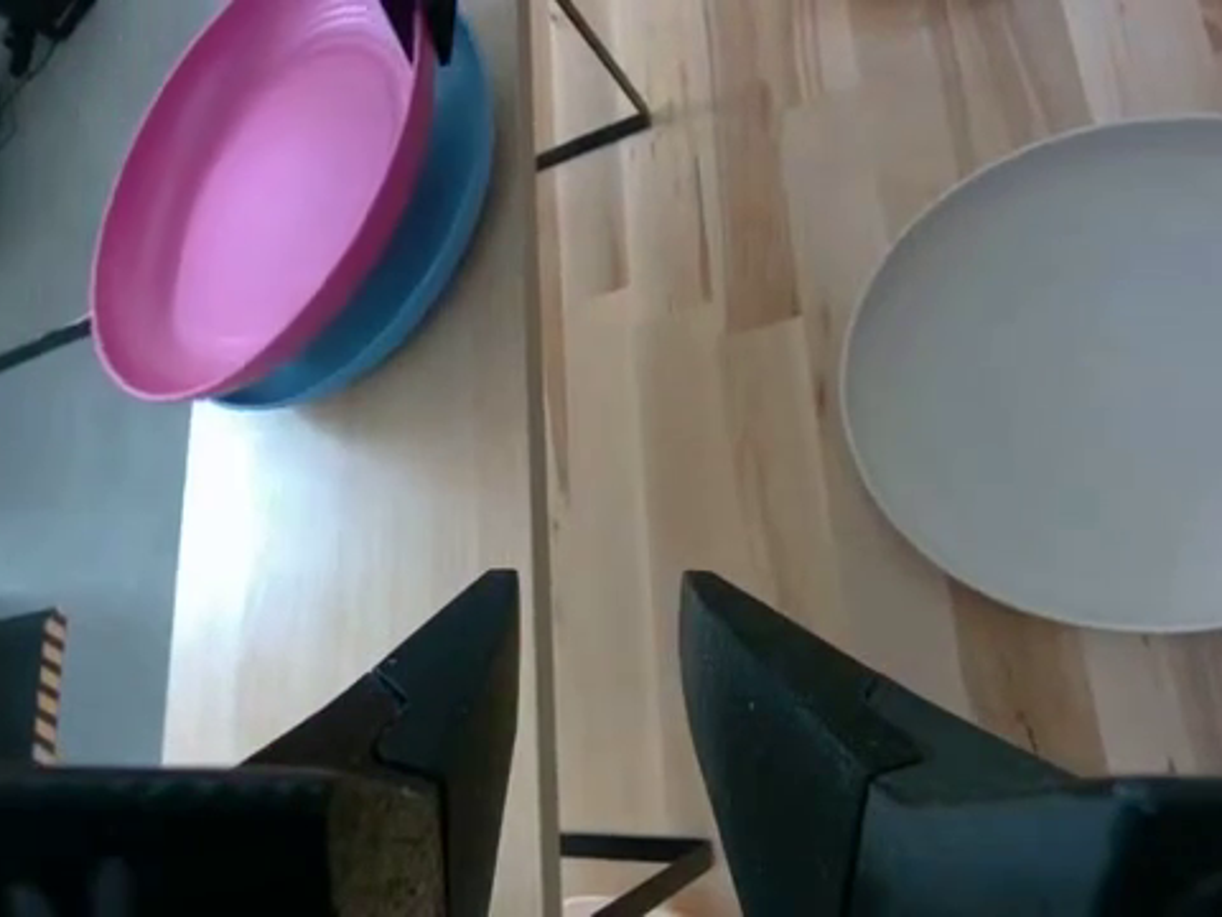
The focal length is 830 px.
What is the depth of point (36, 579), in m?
2.263
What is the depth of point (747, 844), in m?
0.082
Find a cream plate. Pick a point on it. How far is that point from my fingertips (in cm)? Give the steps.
Where the fingertips would meet: pixel (611, 610), depth ≈ 11.0 cm
Cream plate: pixel (1116, 383), depth ≈ 33.0 cm
Ahead = object depth - fingertip depth = 33.0 - 11.0 = 22.0 cm
Right of the fingertips ≈ 22.5 cm
Down from the fingertips ≈ -5.3 cm
Total distance = √(ahead² + right² + down²) = √(22.0² + 22.5² + (-5.3)²) = 31.9 cm
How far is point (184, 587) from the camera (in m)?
0.384
